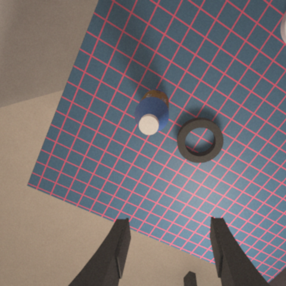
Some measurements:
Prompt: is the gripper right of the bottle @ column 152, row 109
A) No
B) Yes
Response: B)

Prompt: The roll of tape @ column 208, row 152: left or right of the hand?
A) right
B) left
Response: A)

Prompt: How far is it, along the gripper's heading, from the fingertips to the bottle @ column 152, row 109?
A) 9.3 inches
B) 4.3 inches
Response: A)

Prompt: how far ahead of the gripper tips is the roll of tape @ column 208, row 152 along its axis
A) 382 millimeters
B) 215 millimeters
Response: A)

